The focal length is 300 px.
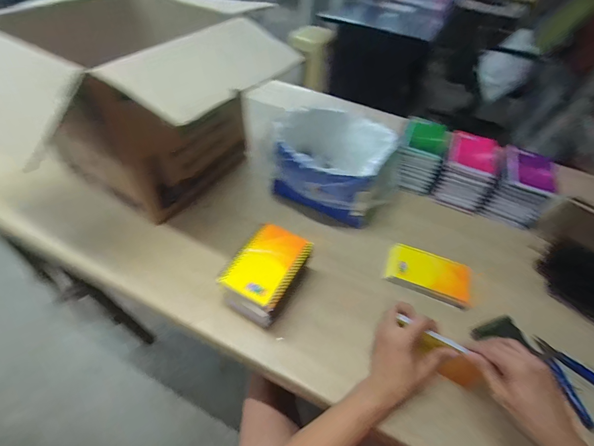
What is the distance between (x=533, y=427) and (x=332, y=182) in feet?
1.354

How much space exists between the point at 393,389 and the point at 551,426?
0.529 ft

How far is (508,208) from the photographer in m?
0.674

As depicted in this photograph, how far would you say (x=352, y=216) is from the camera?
2.033 feet

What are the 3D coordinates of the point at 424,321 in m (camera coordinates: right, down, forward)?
(0.172, 0.133, 0.401)

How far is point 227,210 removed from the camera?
644 millimetres

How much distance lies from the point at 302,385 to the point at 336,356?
2.66 inches

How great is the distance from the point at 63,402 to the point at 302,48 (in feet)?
8.764

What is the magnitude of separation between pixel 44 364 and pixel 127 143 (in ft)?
4.225

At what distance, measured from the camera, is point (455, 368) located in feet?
1.438

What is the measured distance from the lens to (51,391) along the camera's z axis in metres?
1.191

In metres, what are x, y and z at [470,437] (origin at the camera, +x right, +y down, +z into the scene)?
(0.235, 0.291, 0.406)

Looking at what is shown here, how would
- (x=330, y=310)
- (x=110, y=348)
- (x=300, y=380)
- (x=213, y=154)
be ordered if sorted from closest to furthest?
(x=300, y=380), (x=330, y=310), (x=213, y=154), (x=110, y=348)

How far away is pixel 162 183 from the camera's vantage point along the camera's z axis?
21.64 inches

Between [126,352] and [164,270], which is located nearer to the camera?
[164,270]

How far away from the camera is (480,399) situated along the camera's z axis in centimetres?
42.5

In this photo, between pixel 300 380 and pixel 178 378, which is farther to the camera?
pixel 178 378

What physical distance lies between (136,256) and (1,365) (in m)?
1.236

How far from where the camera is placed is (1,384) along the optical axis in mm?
1182

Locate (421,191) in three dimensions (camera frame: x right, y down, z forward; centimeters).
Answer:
(29.6, -7.5, 71.1)

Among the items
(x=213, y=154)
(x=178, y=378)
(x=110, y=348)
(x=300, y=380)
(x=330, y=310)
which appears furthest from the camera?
(x=110, y=348)

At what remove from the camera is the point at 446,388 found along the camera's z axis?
43.6 centimetres

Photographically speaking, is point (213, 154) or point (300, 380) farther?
point (213, 154)
